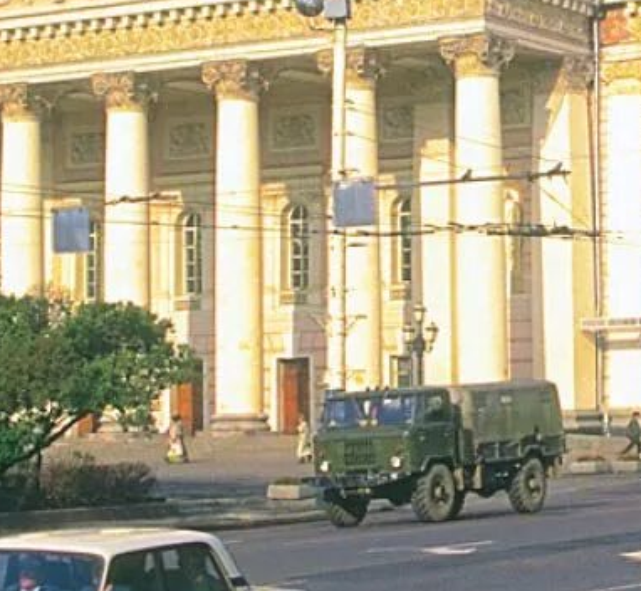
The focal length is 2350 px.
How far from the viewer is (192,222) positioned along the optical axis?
73.2m

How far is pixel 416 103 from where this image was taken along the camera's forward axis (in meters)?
69.0

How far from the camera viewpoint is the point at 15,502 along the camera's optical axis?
39439 millimetres

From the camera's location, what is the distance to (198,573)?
15849 millimetres

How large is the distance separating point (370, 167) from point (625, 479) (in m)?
13.9

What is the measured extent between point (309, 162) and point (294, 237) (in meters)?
2.36

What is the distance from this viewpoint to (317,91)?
7078cm

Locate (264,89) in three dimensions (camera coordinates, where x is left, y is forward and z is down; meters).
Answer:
(1.60, 66.42, -5.82)

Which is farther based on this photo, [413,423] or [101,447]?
[101,447]

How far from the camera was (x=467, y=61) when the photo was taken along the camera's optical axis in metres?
61.1

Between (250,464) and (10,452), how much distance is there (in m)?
22.9

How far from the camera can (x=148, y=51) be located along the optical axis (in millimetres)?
67134

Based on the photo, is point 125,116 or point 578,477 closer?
point 578,477

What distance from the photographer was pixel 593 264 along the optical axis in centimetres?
6546

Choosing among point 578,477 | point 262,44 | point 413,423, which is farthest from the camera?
point 262,44

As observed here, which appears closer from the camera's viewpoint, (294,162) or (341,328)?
(341,328)

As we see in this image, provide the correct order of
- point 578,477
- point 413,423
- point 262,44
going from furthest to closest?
point 262,44 > point 578,477 > point 413,423

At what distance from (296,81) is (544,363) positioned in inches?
465

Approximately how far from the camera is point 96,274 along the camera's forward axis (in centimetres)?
7361

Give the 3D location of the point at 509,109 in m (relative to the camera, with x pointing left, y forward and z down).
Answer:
(-5.38, 66.63, -5.28)

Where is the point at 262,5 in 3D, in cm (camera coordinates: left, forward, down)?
(160, 6460, -798)

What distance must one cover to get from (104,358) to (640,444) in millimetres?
23865

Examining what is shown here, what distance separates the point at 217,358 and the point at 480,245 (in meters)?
9.66
